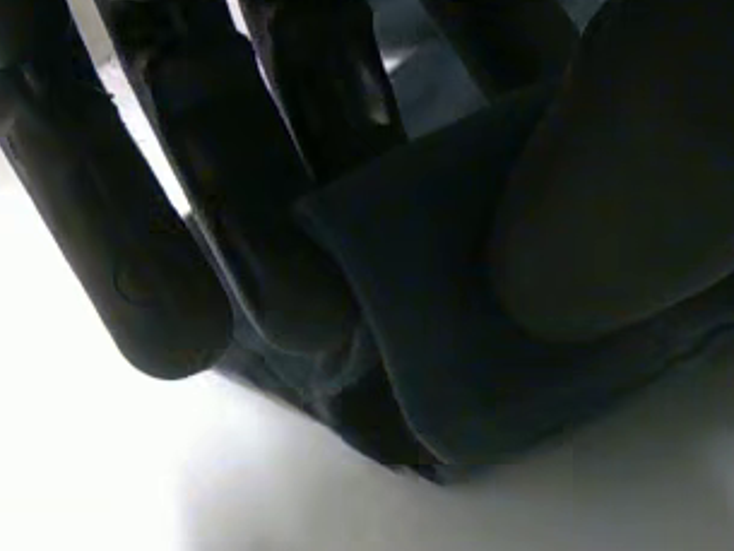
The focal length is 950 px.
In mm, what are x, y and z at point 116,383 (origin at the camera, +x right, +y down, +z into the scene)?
(-70, 31, 267)

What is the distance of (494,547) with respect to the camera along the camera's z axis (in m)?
0.152

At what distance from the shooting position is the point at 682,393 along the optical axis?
0.161 metres

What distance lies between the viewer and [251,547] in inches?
7.14

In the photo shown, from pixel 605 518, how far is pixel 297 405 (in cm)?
8.4

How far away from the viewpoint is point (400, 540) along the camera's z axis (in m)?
0.164

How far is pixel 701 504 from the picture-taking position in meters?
0.141

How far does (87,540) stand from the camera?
21.0 centimetres

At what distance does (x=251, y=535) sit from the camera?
0.184m

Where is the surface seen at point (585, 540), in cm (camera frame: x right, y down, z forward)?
(3.5, 4.2, 14.5)

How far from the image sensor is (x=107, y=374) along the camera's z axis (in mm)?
275

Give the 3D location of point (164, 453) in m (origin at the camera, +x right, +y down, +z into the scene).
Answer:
(-0.048, 0.043, 0.225)

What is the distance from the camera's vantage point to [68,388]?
27.9 cm
